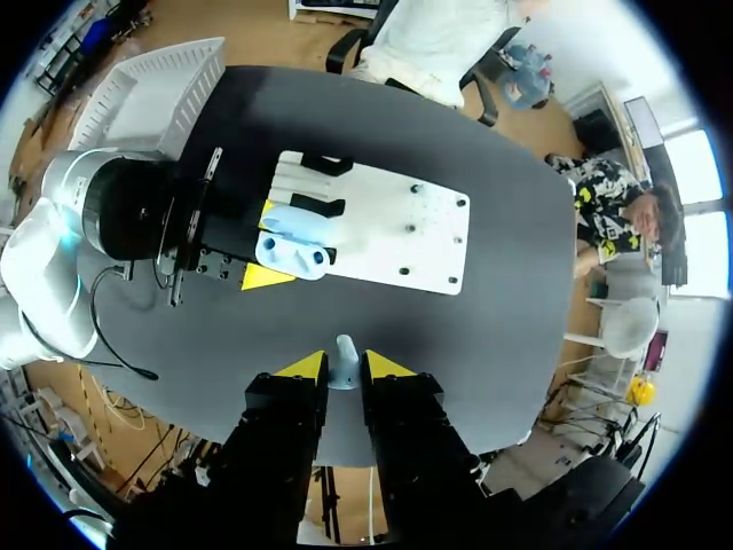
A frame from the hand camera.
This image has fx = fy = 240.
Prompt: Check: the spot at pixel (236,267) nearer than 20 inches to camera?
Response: Yep

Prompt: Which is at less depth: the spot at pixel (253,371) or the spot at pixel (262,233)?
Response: spot at pixel (262,233)

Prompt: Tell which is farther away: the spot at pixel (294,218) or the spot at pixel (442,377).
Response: spot at pixel (442,377)

